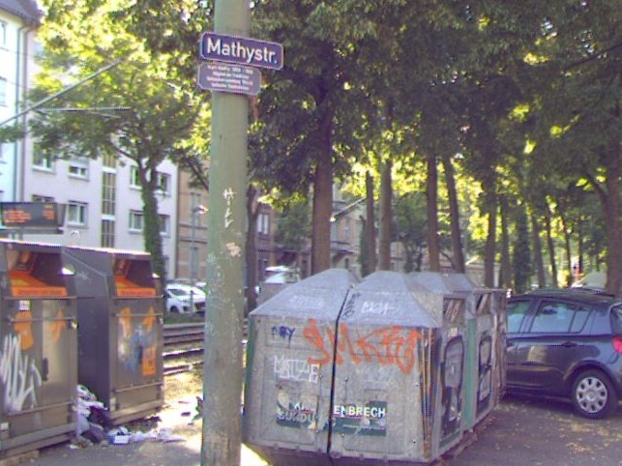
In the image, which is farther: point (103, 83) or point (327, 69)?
point (103, 83)

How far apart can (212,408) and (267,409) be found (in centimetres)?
41

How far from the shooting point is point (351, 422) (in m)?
7.02

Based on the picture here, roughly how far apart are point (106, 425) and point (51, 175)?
46775 mm

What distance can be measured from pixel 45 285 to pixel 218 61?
2.82 metres

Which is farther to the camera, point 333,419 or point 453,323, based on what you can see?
point 453,323

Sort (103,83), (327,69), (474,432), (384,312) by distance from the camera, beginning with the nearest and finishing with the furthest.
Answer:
1. (384,312)
2. (474,432)
3. (327,69)
4. (103,83)

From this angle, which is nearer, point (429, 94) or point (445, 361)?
point (445, 361)

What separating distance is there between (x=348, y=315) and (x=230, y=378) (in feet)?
3.35

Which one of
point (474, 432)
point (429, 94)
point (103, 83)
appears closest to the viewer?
point (474, 432)

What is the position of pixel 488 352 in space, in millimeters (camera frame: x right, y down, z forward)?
(1904, 1226, 10027)

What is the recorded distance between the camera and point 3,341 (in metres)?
8.00

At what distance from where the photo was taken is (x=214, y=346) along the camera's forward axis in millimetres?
7119

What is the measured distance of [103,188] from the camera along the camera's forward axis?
5931cm

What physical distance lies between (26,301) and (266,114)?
20.8 ft

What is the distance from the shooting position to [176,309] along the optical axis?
34607 mm

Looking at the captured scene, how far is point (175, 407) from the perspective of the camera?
10842mm

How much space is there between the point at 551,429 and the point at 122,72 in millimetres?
26031

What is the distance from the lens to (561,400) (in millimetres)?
12278

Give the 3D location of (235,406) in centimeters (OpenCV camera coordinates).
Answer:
(-57, 128, 734)

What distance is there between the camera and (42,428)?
8.54 m

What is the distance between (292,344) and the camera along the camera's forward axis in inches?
285

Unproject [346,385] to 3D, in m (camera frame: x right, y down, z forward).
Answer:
(0.27, 1.08, 7.01)
